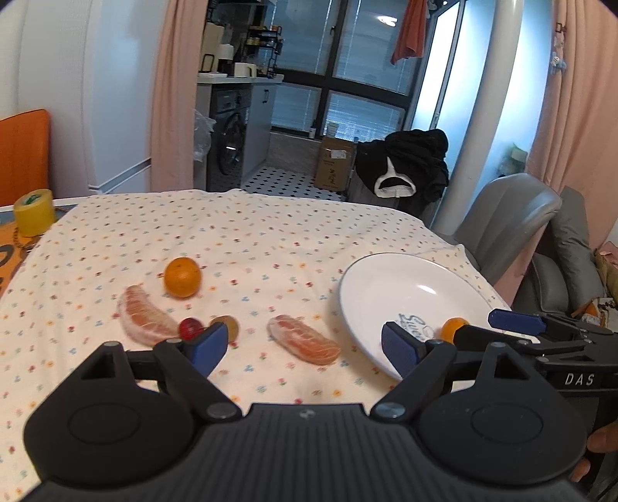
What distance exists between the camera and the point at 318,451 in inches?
1.86

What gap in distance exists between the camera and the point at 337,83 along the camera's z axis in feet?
7.72

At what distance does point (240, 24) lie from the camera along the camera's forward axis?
1.99 m

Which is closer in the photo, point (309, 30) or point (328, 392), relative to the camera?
point (328, 392)

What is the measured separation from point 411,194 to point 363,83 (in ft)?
5.85

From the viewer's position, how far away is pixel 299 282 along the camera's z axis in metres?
0.35

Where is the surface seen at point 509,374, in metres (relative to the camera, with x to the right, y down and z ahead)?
(0.068, 0.039, 0.073)

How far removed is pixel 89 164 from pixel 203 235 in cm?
71.0

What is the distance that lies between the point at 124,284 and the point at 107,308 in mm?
38

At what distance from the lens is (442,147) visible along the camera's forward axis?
116.5 centimetres

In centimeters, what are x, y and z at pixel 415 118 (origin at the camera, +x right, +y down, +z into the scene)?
(94.5, -121.9, 216.9)

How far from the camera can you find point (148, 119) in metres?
0.92

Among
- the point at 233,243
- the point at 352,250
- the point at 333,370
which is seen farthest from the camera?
the point at 352,250

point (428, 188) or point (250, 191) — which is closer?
point (428, 188)

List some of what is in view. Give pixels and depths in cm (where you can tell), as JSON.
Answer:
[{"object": "peeled citrus segment", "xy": [303, 340], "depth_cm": 25.1}, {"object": "olive fruit", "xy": [228, 324]}, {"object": "orange", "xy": [182, 276], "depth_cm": 27.4}, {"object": "red fruit", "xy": [190, 327], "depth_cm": 23.6}, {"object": "grey chair", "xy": [501, 223], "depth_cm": 97.5}]

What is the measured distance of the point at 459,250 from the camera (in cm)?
47.0

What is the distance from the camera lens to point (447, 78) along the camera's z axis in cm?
147.5

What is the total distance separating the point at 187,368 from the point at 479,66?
1.61 m
